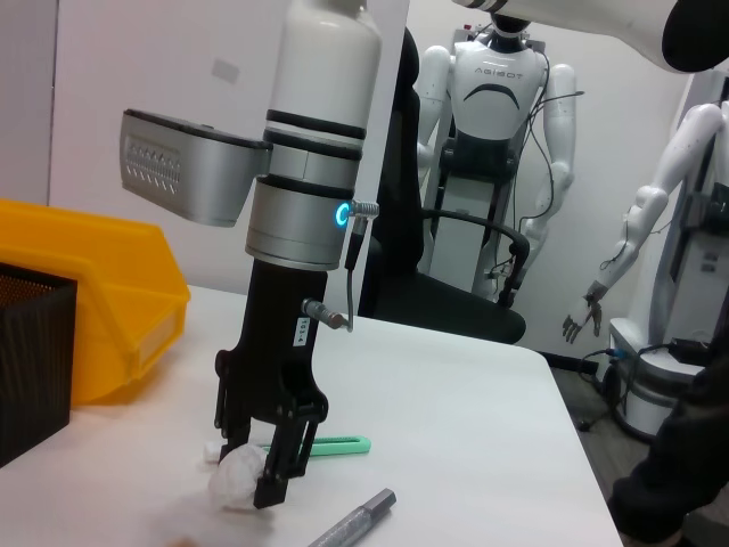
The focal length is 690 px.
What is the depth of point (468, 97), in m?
2.358
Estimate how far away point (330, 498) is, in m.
0.465
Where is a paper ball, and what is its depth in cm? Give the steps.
Pixel: (237, 482)
Edge pixels: (229, 508), (242, 445)
Size in pixels = √((242 − 229)² + (508 − 445)²) = 64 px
Real size ≈ 3.8 cm
Distance from the camera = focal length × real size ÷ size in pixels = 690 × 3.8 ÷ 64 = 41.0 cm
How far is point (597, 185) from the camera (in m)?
2.731
